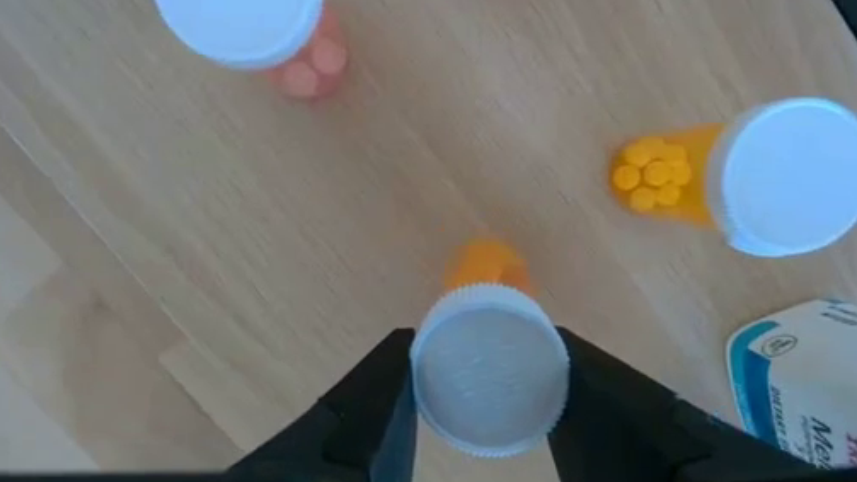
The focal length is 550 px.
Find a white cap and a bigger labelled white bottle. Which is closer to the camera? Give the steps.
White cap: pixel (241, 4), depth ≈ 8.0 cm
Bigger labelled white bottle: pixel (847, 373), depth ≈ 12.1 cm
Depths: 8.0 < 12.1
Closer to the camera: white cap
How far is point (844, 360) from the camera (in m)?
0.125
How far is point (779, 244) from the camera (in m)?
0.094
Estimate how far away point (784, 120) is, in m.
0.091
